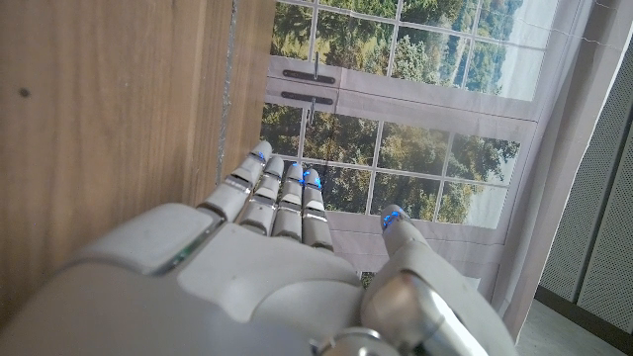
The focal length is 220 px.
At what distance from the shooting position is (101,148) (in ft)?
0.377

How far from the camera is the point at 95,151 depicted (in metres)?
0.112

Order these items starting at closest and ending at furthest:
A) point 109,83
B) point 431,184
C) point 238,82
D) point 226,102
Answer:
point 109,83
point 226,102
point 238,82
point 431,184

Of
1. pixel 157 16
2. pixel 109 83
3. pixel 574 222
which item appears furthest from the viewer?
pixel 574 222

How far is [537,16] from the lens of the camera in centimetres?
55.1

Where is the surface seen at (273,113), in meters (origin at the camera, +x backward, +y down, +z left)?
(-0.536, -0.162, 0.114)

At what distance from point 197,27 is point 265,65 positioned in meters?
0.314

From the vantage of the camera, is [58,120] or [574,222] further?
[574,222]

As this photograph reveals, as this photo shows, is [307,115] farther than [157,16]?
Yes

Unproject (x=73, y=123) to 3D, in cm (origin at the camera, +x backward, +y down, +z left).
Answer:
(-9.9, -2.6, 11.1)

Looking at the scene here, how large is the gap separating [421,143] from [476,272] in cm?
40.5

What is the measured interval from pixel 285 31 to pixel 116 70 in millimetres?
484

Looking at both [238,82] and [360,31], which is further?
[360,31]

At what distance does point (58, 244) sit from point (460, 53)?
73.1 cm

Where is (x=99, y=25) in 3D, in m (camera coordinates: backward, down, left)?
(-0.104, -0.070, 0.104)

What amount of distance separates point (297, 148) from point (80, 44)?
0.460 meters

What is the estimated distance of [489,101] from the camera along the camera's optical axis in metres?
0.580

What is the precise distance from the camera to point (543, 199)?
24.21 inches

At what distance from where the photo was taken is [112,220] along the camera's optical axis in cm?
12.9

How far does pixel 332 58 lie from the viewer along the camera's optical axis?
0.532 meters

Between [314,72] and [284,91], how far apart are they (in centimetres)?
8.3

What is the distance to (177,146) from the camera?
18.6cm

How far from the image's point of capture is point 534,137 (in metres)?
0.604
